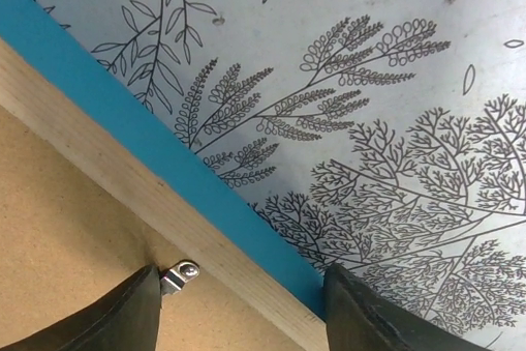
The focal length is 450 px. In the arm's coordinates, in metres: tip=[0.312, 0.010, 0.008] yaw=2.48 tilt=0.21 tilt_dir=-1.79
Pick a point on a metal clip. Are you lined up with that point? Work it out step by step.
Metal clip: pixel (182, 272)
Spot straight below the gripper: (240, 273)
Offset right in the image ≈ -0.019 m
Offset up in the image ≈ 0.002 m
Image right, in the arm's axes = (cos(yaw), sin(yaw)) = (cos(2.48), sin(2.48)) = (-0.789, 0.614)
Image up, in the arm's axes = (-sin(yaw), cos(yaw)) = (-0.614, -0.789)
Move = offset right × image right + offset up × image up = -0.019 × (-0.789, 0.614) + 0.002 × (-0.614, -0.789) = (0.014, -0.013) m
Goal = tip + move = (0.312, 0.010) + (0.014, -0.013) = (0.326, -0.003) m
Distance to move = √(0.014² + (-0.013)²) = 0.019 m
Lined up (within 0.02 m)? 0.019 < 0.02, so yes
